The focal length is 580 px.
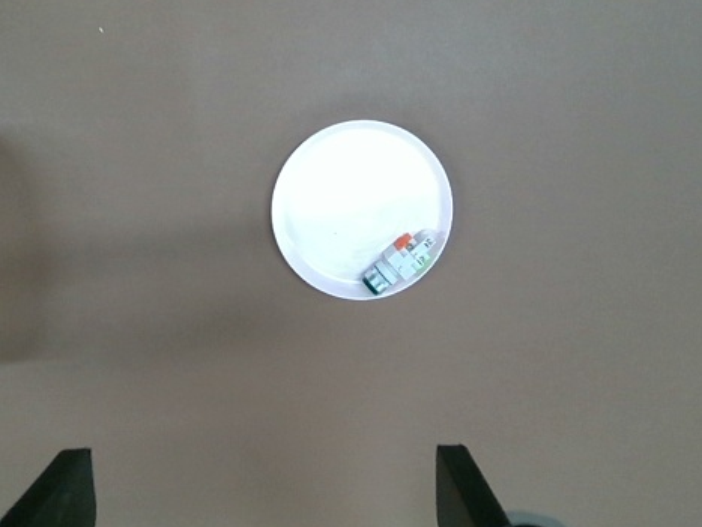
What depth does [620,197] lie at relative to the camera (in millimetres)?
628

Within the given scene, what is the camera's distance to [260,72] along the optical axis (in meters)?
0.574

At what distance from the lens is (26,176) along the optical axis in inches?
22.80

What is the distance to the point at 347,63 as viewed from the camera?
57.8 cm

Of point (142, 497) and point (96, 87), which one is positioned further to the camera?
point (142, 497)

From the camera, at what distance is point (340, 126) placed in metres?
0.579

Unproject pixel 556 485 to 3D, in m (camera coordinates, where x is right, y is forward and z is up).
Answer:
(0.237, 0.697, -0.257)

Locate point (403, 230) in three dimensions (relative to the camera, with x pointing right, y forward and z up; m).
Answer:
(0.054, 0.613, 0.035)

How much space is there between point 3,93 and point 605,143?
0.619 metres

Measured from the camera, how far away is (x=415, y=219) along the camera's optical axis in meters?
0.612

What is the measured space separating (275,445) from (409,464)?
0.509ft

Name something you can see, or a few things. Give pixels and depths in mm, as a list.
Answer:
- white plate [337, 189]: 600 mm

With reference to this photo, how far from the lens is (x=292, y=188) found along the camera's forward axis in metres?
0.593

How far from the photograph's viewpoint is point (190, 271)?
0.613m

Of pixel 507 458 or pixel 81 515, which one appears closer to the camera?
pixel 81 515

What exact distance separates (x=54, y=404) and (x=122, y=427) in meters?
0.080

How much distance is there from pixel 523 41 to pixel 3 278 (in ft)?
1.961
